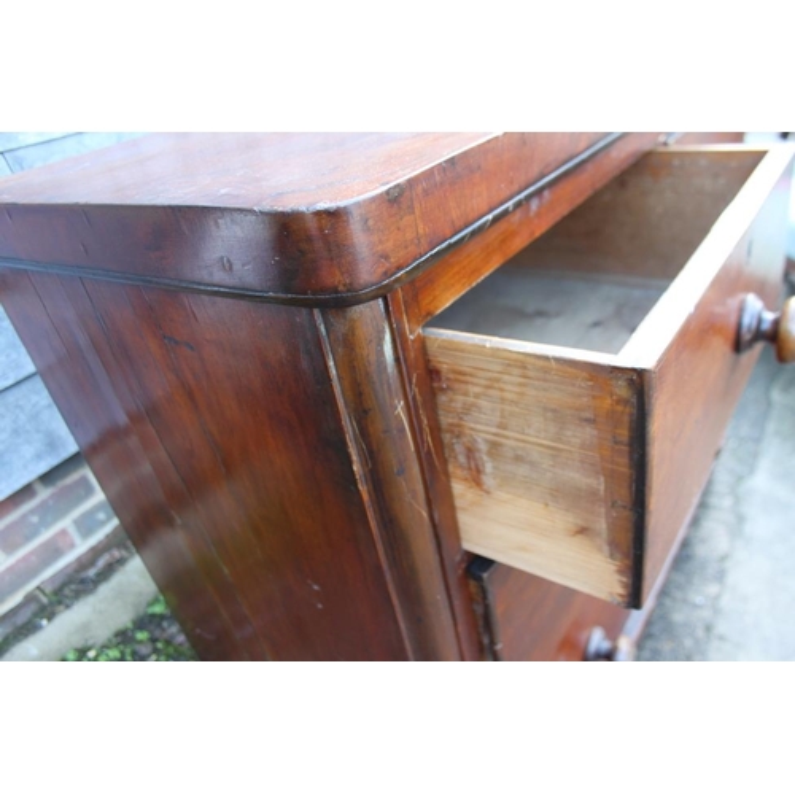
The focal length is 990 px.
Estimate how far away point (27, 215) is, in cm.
75.5
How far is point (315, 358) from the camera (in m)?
0.672
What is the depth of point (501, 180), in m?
0.729
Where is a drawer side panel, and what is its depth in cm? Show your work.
Position in the image: (541, 460)
Edges: (471, 336), (624, 603)
Size in the image = sqrt((624 - 471)**2 + (603 - 336)**2) = 308 px
Physical size ~ 22.0 cm
Depth = focal length * physical size / size in the image = 990 * 22.0 / 308 = 70.7 cm
